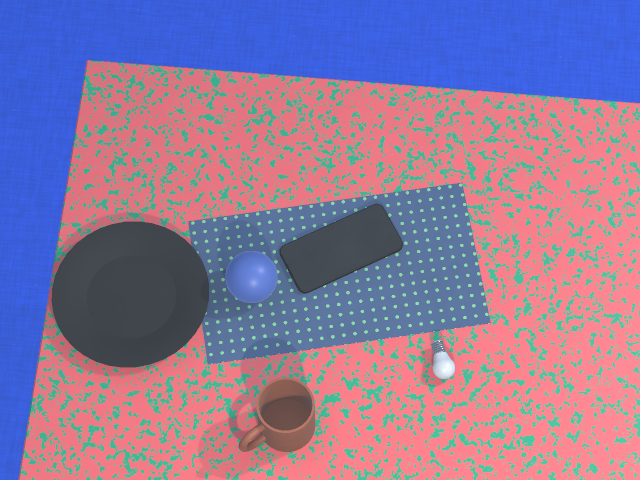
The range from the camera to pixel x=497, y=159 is 2.46m.
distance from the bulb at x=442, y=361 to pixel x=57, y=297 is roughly 0.50m
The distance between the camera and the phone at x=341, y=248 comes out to 2.40m.
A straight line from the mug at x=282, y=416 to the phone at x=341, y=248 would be 0.24m long.
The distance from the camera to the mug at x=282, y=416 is 2.32m.
